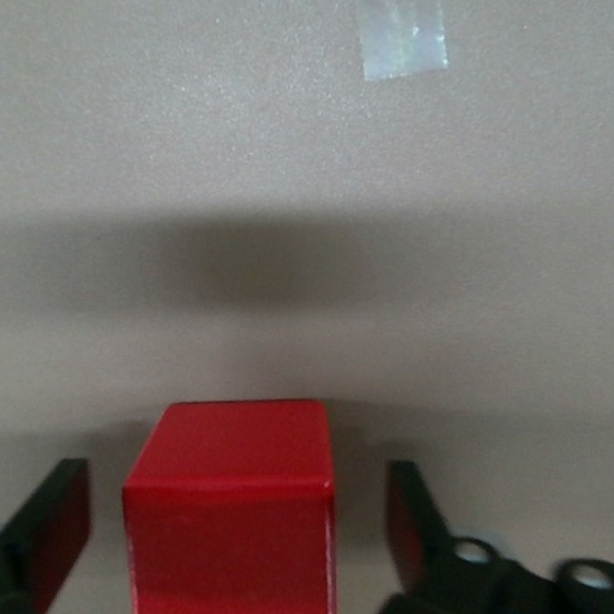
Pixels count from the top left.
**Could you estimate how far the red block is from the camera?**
0.135m, roughly.

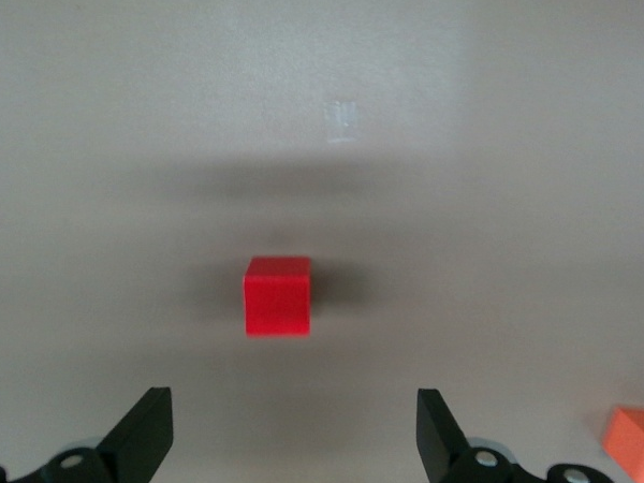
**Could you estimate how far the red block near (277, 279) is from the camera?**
0.308m, roughly.

